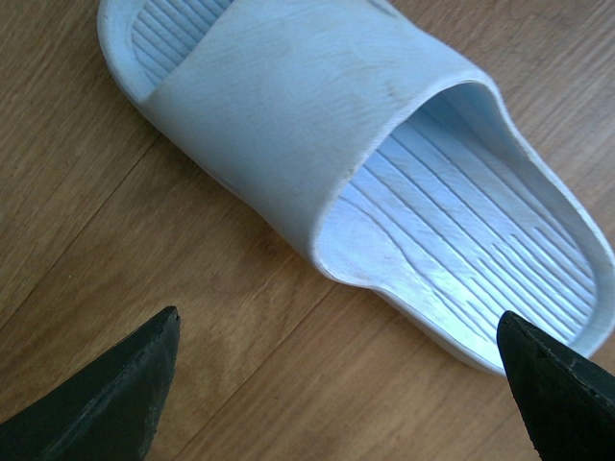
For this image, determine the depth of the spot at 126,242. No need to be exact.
7 inches
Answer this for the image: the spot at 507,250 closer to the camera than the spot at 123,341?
no
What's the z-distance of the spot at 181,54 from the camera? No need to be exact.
6 inches
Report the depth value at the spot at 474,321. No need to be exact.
6 inches
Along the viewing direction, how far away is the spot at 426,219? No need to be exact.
6 inches
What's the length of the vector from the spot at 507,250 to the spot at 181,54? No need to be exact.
6 inches
